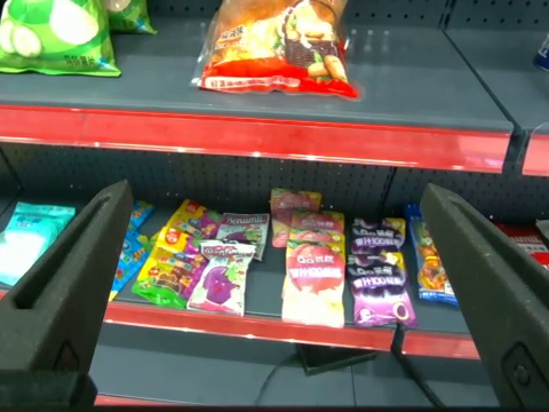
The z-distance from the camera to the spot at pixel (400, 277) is 29.0 inches.
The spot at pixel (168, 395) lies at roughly 36.0 inches from the camera.
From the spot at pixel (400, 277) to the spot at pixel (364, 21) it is 18.1 inches.
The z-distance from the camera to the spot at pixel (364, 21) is 23.7 inches.
